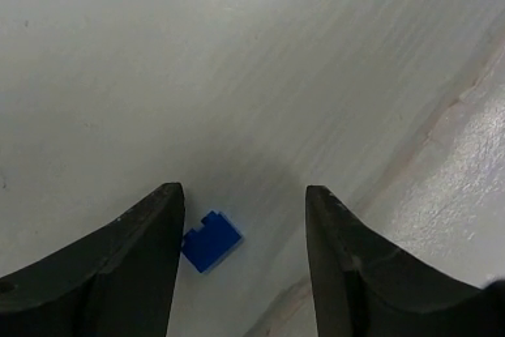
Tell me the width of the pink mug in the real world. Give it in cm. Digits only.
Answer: No pink mug in view
